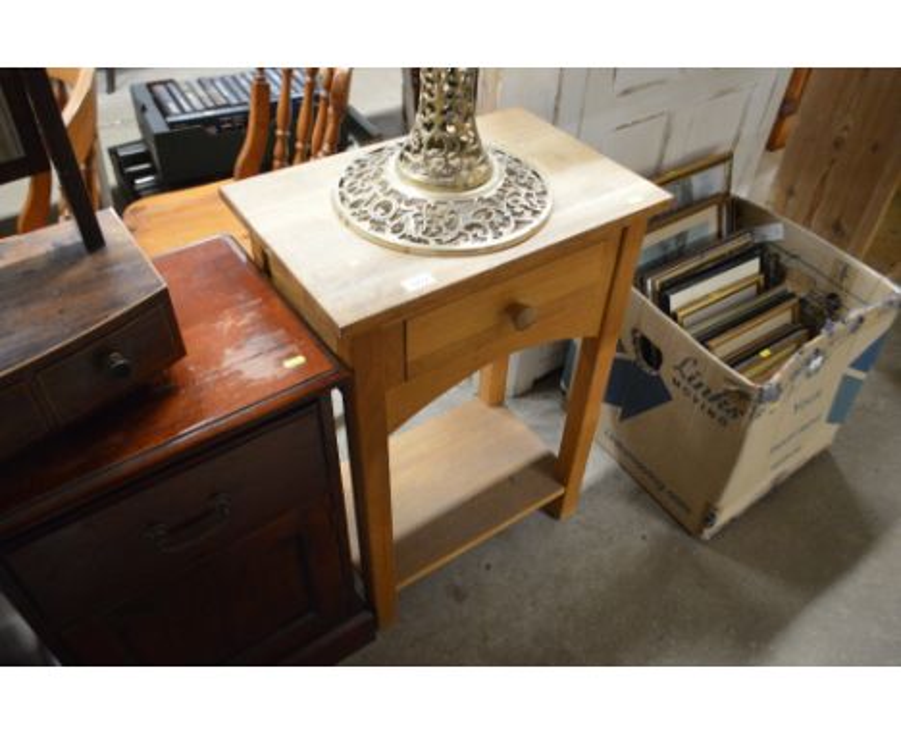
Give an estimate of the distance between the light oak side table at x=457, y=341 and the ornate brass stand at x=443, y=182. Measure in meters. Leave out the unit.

0.20

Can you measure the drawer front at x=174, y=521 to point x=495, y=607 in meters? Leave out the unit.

0.71

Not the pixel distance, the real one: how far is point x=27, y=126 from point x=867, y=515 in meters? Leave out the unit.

1.55

